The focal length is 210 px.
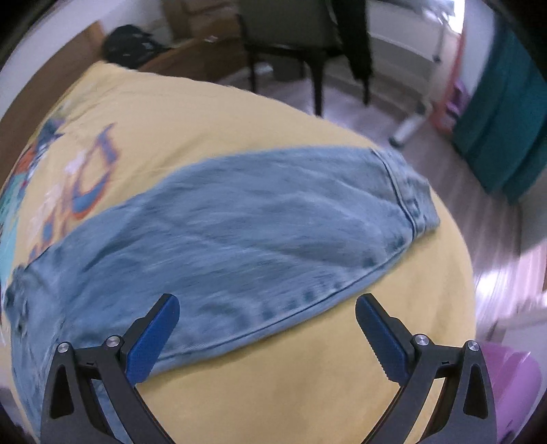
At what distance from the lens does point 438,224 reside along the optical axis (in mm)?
164

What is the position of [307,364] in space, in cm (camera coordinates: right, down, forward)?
(2.6, 9.0, 12.4)

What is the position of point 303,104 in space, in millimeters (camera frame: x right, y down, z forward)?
(186, -726, 1020)

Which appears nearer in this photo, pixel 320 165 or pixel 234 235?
pixel 234 235

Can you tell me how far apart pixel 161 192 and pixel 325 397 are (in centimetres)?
23.7

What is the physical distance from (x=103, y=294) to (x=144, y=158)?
0.593ft

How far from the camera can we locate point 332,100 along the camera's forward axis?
107.2cm

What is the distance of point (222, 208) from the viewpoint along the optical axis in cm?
18.0

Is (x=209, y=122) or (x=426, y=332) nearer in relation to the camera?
(x=426, y=332)

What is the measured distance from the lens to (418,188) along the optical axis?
6.95 inches

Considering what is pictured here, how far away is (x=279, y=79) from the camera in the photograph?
1.168 meters

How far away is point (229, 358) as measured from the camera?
13.3 cm

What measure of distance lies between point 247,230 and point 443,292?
0.187 metres

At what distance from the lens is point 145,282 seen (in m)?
0.158

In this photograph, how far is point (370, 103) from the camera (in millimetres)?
1040

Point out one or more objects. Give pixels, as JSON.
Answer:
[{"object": "dark chair", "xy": [291, 30]}]

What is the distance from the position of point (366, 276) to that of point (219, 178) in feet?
0.515

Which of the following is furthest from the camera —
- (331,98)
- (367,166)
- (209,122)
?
(331,98)
